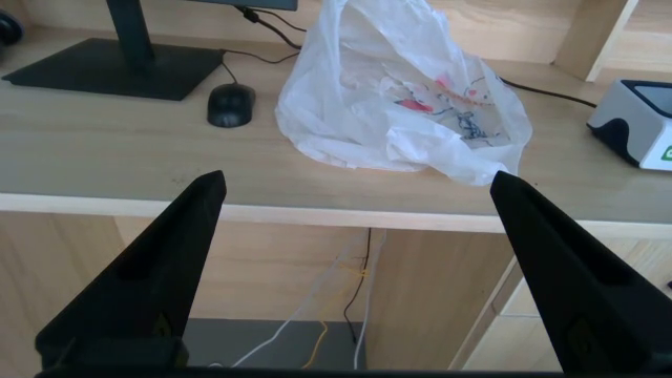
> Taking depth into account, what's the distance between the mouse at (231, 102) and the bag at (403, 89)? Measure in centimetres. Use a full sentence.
A string stretched from the mouse at (231, 102) to the bag at (403, 89) would measure 25.1 centimetres.
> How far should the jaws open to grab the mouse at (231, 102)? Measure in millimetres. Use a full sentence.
From the image, the width of the mouse at (231, 102) is estimated at 50 millimetres.
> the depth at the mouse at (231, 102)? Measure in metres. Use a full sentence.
The mouse at (231, 102) appears at a camera distance of 0.391 metres.
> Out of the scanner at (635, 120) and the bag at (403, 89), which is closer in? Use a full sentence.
Out of the scanner at (635, 120) and the bag at (403, 89), closest to the camera is the scanner.
